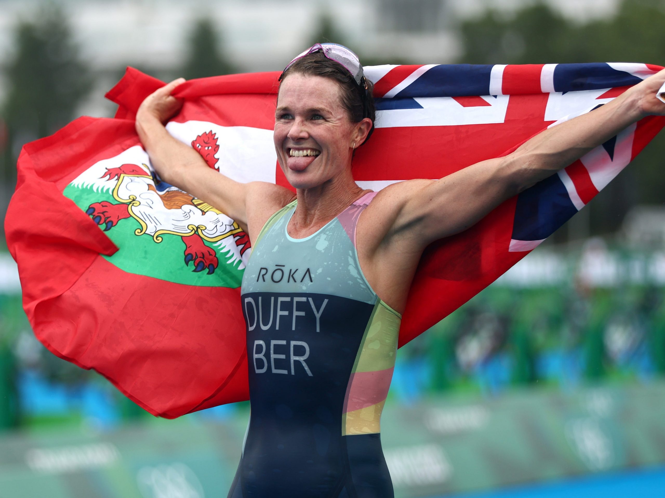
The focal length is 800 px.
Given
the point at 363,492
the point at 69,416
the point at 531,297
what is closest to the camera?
the point at 363,492

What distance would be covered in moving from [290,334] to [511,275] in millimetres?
12071

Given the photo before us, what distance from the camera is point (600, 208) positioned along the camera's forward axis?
1228 inches

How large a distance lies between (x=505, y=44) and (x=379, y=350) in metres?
36.3

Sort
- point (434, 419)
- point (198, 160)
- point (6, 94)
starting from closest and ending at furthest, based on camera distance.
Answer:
point (198, 160), point (434, 419), point (6, 94)

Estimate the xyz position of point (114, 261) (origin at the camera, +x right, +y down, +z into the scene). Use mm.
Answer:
(-800, 44, 2920)

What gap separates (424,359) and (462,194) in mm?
8594

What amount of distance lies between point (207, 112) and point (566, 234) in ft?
97.7

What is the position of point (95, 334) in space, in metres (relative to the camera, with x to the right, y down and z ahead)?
(-0.82, 0.30, 2.76)

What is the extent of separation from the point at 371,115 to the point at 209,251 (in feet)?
2.58

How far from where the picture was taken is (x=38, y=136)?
31594 millimetres

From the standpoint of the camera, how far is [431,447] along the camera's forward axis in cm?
731

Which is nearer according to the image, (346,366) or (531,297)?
(346,366)

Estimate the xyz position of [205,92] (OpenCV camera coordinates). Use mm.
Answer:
(-526, -649, 3301)

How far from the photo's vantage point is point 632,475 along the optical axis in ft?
27.0

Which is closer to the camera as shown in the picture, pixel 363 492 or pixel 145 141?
pixel 363 492

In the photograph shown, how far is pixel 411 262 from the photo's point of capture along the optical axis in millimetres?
2432

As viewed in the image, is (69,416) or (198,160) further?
(69,416)

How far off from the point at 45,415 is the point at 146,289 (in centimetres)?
697

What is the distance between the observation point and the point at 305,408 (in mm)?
2404

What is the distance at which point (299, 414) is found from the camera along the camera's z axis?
241cm

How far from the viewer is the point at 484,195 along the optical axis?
229cm

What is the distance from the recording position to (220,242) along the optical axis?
2.90 m
